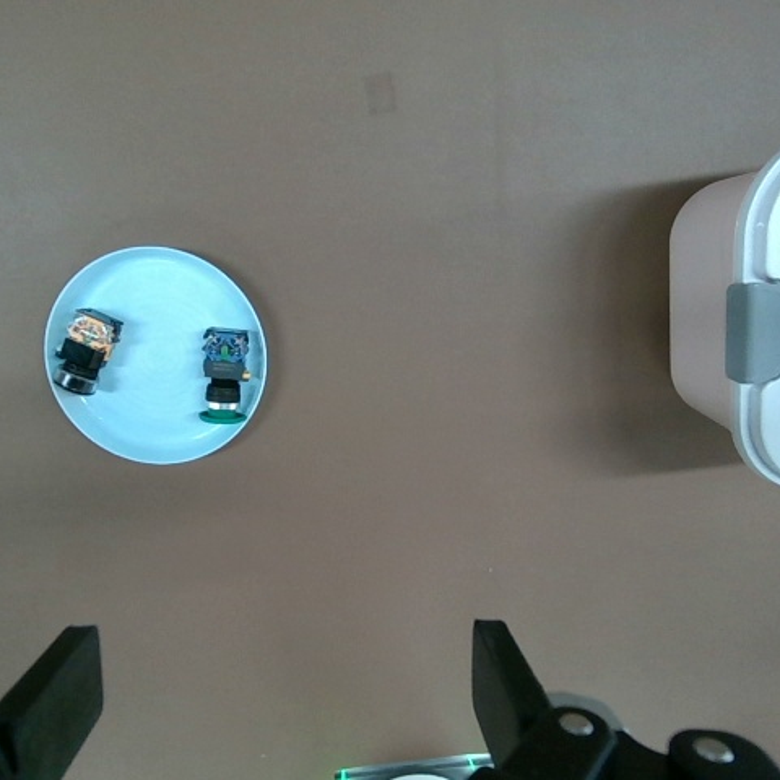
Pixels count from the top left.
1. Report fingertip-to-orange switch seen at (85,345) range.
(1) 181 cm (2) 41 cm (3) 19 cm (4) 86 cm
(2) 41 cm
2. Is the light blue plate seen at (158,436) positioned to the left or right of the gripper in this frame?
(1) left (2) right
(1) left
3. Would moving the gripper 17 cm in its pointing direction leave it still before the light blue plate seen at (158,436)?
(1) Yes (2) No
(1) Yes
